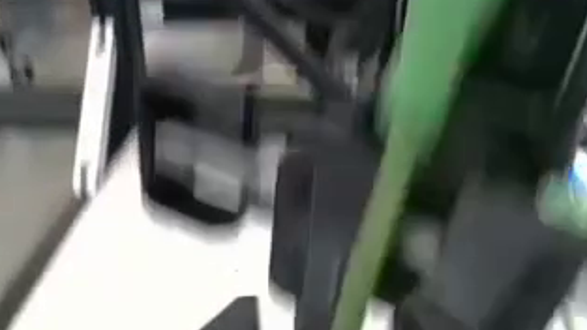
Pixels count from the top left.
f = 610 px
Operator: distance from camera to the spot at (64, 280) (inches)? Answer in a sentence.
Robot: The picture puts the spot at (64, 280) at a depth of 15.7 in.
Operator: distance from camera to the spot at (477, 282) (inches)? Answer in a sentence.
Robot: The picture puts the spot at (477, 282) at a depth of 5.2 in.
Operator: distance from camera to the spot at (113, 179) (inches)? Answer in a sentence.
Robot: The picture puts the spot at (113, 179) at a depth of 20.6 in.
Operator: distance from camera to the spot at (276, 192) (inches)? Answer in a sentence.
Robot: The picture puts the spot at (276, 192) at a depth of 7.2 in.
